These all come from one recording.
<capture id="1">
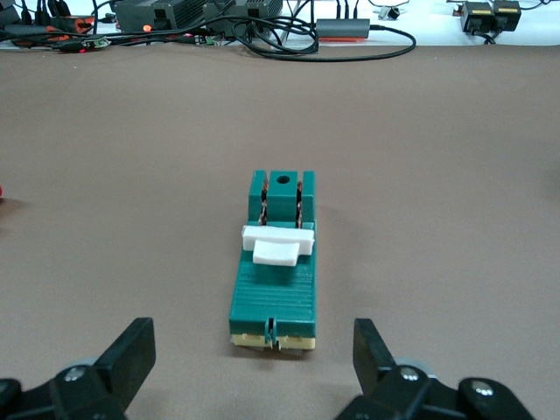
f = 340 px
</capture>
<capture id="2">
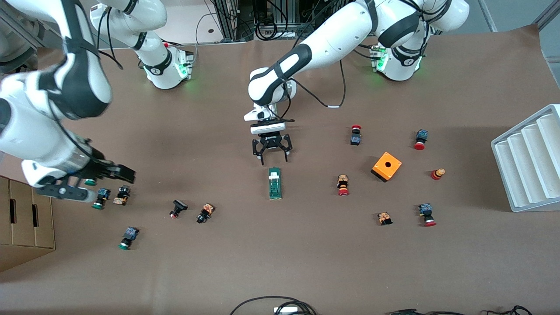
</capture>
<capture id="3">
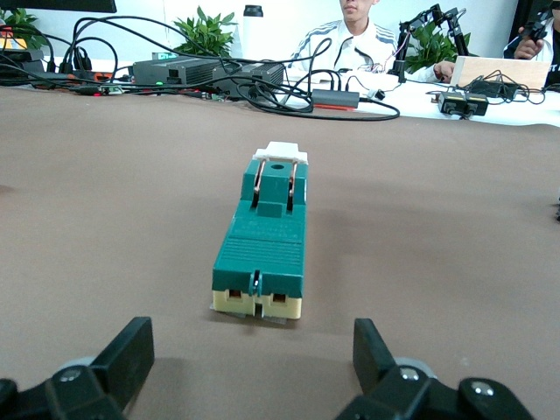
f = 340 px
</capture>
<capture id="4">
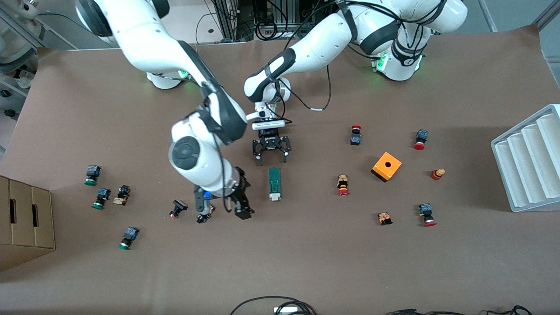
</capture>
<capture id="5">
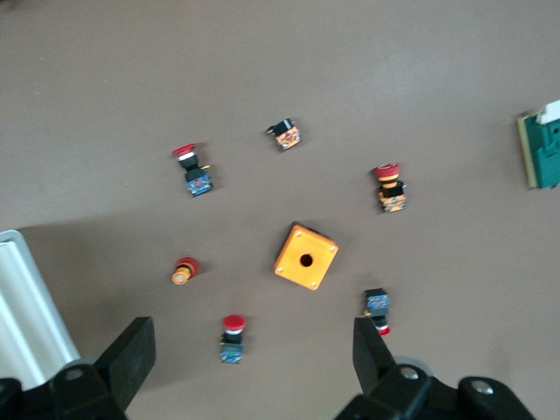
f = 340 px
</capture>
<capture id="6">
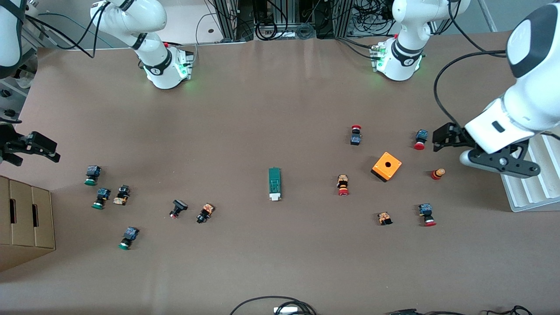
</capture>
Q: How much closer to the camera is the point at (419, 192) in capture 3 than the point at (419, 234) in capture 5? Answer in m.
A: 0.267 m.
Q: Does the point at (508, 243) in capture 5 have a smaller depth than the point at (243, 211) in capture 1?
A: No.
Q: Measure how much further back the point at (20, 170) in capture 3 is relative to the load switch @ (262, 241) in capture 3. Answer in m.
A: Around 0.139 m.
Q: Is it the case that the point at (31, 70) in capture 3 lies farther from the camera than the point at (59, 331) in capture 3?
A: Yes.
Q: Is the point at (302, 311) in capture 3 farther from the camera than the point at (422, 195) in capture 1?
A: No.
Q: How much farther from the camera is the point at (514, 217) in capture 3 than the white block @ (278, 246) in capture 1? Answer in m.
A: 0.102 m.
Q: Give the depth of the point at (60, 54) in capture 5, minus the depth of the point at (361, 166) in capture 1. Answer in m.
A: 0.202 m.
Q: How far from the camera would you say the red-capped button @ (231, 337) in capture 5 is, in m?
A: Around 0.582 m.
